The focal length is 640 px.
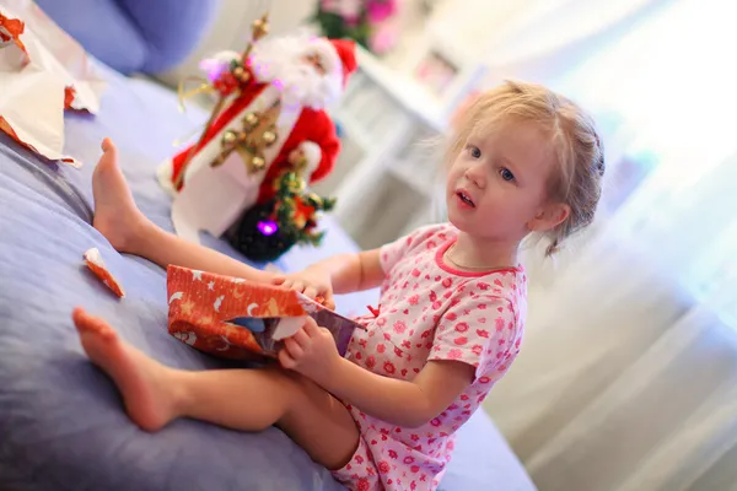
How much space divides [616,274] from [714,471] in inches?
17.4

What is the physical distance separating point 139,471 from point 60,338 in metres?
0.14

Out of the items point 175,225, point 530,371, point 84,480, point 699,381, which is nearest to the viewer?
point 84,480

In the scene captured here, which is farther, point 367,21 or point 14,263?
point 367,21

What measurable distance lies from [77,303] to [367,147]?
1.72 metres

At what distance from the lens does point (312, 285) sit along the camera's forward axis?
885 mm

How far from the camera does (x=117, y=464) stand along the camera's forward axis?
1.76 ft

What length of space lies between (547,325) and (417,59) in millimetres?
1347

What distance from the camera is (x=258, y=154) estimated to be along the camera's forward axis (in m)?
1.19

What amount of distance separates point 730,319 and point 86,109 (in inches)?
49.4

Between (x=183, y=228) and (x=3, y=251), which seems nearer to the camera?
(x=3, y=251)

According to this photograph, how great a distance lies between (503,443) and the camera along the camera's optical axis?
120 cm

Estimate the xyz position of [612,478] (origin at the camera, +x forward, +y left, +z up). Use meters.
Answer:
(1.35, -0.51, -0.49)

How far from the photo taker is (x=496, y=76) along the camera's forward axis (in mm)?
2047

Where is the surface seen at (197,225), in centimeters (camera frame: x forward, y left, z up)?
(115, 31, 4)

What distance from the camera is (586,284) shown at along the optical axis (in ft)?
4.87

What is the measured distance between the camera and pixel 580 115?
0.82 m

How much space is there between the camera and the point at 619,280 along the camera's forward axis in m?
1.45

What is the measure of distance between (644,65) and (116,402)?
4.52ft

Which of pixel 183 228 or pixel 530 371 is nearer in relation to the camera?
pixel 183 228

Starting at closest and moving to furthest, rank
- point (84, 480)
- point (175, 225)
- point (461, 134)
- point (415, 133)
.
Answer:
point (84, 480) < point (461, 134) < point (175, 225) < point (415, 133)

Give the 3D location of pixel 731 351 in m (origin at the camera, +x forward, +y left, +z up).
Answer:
(1.27, -0.71, -0.21)

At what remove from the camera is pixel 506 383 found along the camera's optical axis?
1595 mm
